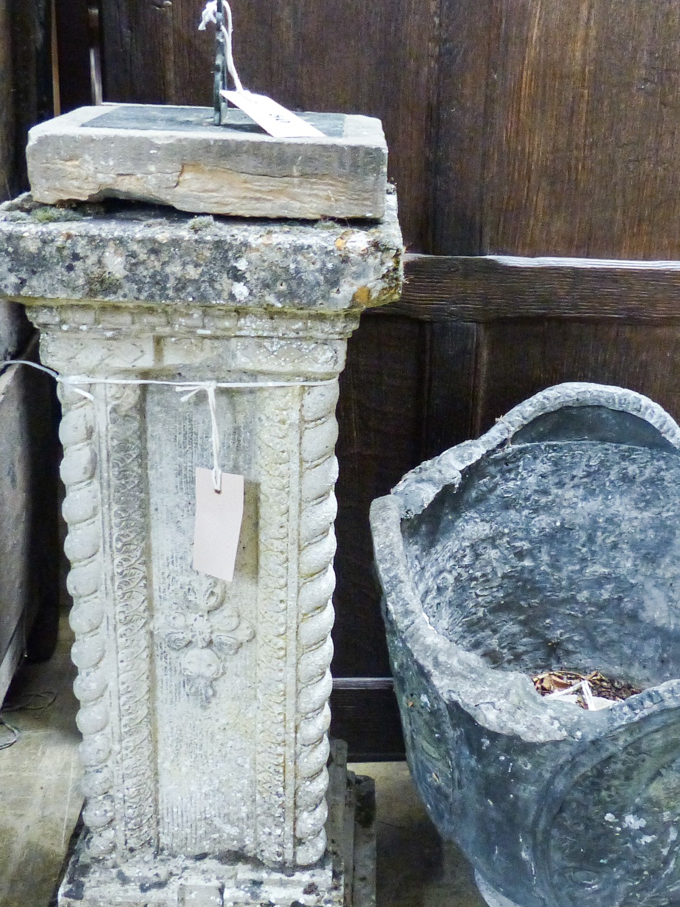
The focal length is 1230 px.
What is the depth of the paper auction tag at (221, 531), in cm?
134.9
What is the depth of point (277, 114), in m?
1.306
